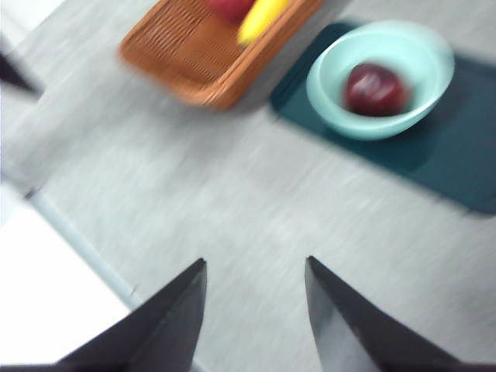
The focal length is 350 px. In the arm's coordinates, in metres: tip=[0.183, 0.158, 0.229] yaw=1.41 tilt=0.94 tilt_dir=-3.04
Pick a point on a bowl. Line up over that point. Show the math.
Bowl: at (407, 48)
Where the gripper would land: (336, 339)
Offset right in the picture ≈ 0.106 m
Offset up in the picture ≈ 0.259 m
Picture right, in the arm's axes = (cos(yaw), sin(yaw)) = (cos(1.41), sin(1.41)) = (0.160, 0.987)
Picture up, in the arm's axes = (-sin(yaw), cos(yaw)) = (-0.987, 0.160)
Move = offset right · picture right + offset up · picture up = 0.106 · (0.160, 0.987) + 0.259 · (-0.987, 0.160) = (-0.239, 0.146) m
New position = tip + move = (0.183, 0.158) + (-0.239, 0.146) = (-0.056, 0.304) m
Length of the move = √((-0.239)² + 0.146²) = 0.280 m
Lined up before the move (within 0.02 m)? 0.280 ≥ 0.02, so no
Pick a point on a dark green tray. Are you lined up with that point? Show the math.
Dark green tray: at (446, 153)
Where the gripper would land: (336, 339)
Offset right in the picture ≈ 0.122 m
Offset up in the picture ≈ 0.159 m
Picture right, in the arm's axes = (cos(yaw), sin(yaw)) = (cos(1.41), sin(1.41)) = (0.160, 0.987)
Picture up, in the arm's axes = (-sin(yaw), cos(yaw)) = (-0.987, 0.160)
Move = offset right · picture right + offset up · picture up = 0.122 · (0.160, 0.987) + 0.159 · (-0.987, 0.160) = (-0.137, 0.146) m
New position = tip + move = (0.183, 0.158) + (-0.137, 0.146) = (0.046, 0.304) m
Length of the move = √((-0.137)² + 0.146²) = 0.200 m
Lined up (within 0.02 m)? 0.200 ≥ 0.02, so no
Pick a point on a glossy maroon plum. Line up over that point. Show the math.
Glossy maroon plum: at (374, 92)
Where the gripper would land: (336, 339)
Offset right in the picture ≈ 0.066 m
Offset up in the picture ≈ 0.201 m
Picture right, in the arm's axes = (cos(yaw), sin(yaw)) = (cos(1.41), sin(1.41)) = (0.160, 0.987)
Picture up, in the arm's axes = (-sin(yaw), cos(yaw)) = (-0.987, 0.160)
Move = offset right · picture right + offset up · picture up = 0.066 · (0.160, 0.987) + 0.201 · (-0.987, 0.160) = (-0.188, 0.097) m
New position = tip + move = (0.183, 0.158) + (-0.188, 0.097) = (-0.005, 0.255) m
Length of the move = √((-0.188)² + 0.097²) = 0.212 m
Lined up before the move (within 0.02 m)? 0.212 ≥ 0.02, so no
